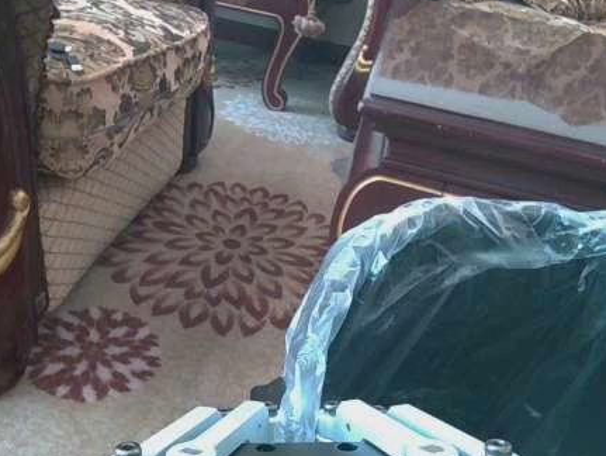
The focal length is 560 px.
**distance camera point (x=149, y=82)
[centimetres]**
87.3

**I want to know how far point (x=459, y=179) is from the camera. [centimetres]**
65.8

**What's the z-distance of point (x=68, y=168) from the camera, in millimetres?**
765

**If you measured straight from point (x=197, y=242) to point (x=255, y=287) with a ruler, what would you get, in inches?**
7.3

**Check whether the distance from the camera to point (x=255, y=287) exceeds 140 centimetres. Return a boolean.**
false

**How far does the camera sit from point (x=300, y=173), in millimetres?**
1590

